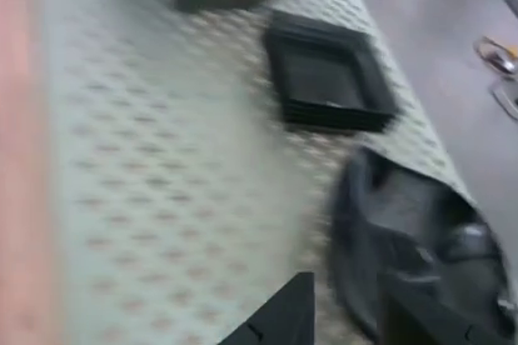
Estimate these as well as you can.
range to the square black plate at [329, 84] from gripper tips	13.0 cm
